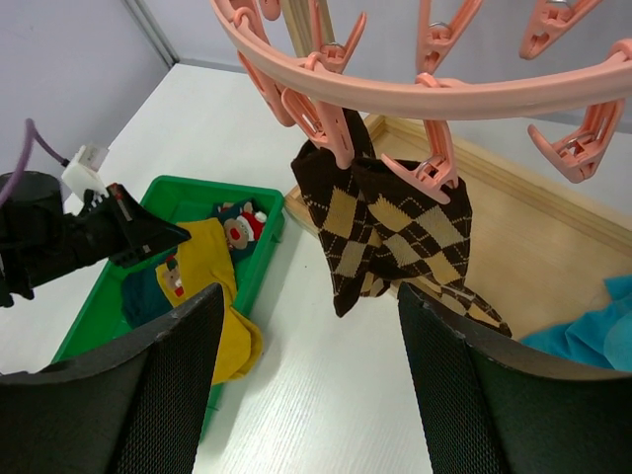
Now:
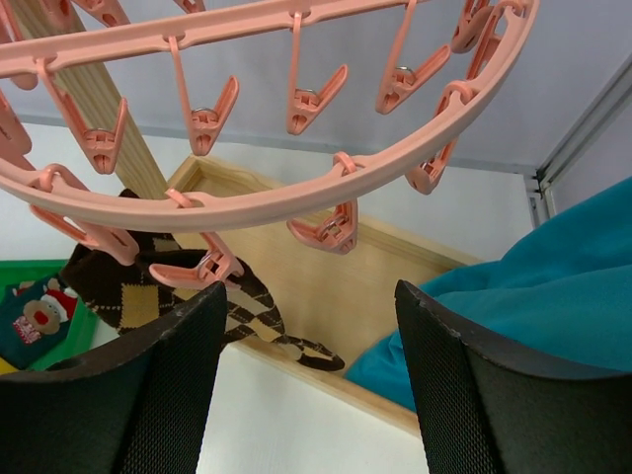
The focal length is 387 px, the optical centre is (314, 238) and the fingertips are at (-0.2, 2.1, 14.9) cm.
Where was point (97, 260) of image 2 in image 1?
[322, 157]
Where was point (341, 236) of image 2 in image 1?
[583, 156]
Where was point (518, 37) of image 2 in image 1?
out of view
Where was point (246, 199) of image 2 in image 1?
[503, 84]
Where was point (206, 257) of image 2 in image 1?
[425, 161]
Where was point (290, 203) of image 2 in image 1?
[555, 89]
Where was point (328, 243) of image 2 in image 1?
[566, 161]
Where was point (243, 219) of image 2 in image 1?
[492, 106]
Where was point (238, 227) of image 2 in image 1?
[476, 119]
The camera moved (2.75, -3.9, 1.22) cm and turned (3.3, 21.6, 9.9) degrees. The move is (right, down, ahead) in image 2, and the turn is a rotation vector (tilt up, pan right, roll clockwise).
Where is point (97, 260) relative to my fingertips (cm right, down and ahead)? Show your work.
Match in image 1: (322, 157)
Lens distortion: small
Corrected for the turn = (322, 157) rotated by (-3.3, -21.6, -9.9) degrees = (158, 188)
Disparity in y = 188 - 260 = -72 px
Pixels from centre = 188 - 238 = -50 px
Depth = (focal length * move down - pixels from centre * move ahead) / disparity = (387 * (-3.9) - (-50) * 1.22) / (-72) = (-1509.3 - (-61)) / (-72) = -1448.3 / (-72) = 20.1 cm
Right of the camera = (x - centre x) * depth / focal length = (97 - 314) * 20.1 / 387 = -11.3 cm
Down from the camera = (y - centre y) * depth / focal length = (260 - 238) * 20.1 / 387 = 1.1 cm
Offset = (right, down, depth) - fingertips = (-11.3, 1.1, 20.1) - (-0.2, 2.1, 14.9) = (-11.1, -1.0, 5.2) cm
Between the fingers? no
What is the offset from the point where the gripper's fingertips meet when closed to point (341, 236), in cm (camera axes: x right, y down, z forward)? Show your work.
Match in image 1: (583, 156)
Lens distortion: small
Corrected for the turn = (583, 156) rotated by (-3.3, -21.6, -9.9) degrees = (391, 163)
Disparity in y = 163 - 236 = -73 px
Pixels from centre = 163 - 238 = -75 px
Depth = (focal length * move down - pixels from centre * move ahead) / disparity = (387 * (-3.9) - (-75) * 1.22) / (-73) = (-1509.3 - (-91.5)) / (-73) = -1417.8 / (-73) = 19.4 cm
Right of the camera = (x - centre x) * depth / focal length = (341 - 314) * 19.4 / 387 = 1.4 cm
Down from the camera = (y - centre y) * depth / focal length = (236 - 238) * 19.4 / 387 = -0.1 cm
Offset = (right, down, depth) - fingertips = (1.4, -0.1, 19.4) - (-0.2, 2.1, 14.9) = (1.6, -2.2, 4.5) cm
Between the fingers? no
